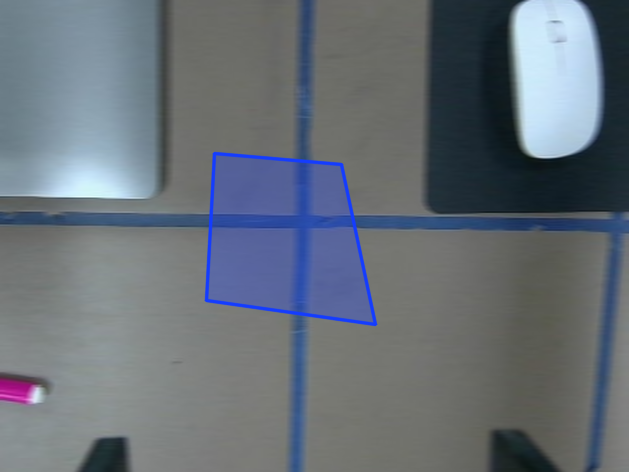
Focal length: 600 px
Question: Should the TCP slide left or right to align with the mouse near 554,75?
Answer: right

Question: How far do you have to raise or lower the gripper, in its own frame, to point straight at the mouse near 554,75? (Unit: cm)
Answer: up: 13.7

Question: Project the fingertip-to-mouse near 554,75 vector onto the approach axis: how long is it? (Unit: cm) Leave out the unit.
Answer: 26.6

